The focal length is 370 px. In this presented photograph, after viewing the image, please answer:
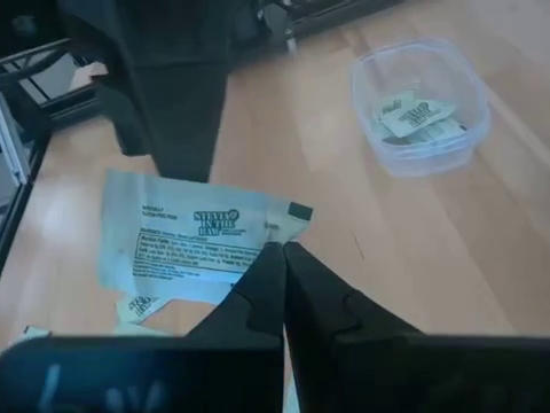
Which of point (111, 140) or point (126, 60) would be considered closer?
point (126, 60)

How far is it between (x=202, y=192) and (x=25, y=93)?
0.568m

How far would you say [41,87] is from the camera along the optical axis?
57.5cm

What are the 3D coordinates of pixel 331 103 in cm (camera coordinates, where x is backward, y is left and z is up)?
(-42.9, -6.3, 11.7)

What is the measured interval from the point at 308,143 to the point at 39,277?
0.329 meters

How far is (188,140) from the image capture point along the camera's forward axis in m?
0.122

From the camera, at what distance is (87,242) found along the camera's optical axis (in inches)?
15.78

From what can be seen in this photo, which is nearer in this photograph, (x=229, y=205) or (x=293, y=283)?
(x=293, y=283)

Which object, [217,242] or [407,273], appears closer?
[217,242]

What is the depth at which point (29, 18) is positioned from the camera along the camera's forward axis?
0.147m

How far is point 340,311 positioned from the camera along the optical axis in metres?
0.068

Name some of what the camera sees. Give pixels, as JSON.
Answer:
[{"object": "clear tub", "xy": [418, 103]}]

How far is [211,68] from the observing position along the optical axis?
0.117m

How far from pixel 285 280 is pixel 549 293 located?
247mm

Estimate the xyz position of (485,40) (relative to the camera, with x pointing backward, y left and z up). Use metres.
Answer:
(-0.421, -0.228, 0.180)

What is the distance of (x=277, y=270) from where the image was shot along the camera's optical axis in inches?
3.48

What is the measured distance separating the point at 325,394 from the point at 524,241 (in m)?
0.271

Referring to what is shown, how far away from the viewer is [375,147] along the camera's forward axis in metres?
0.343
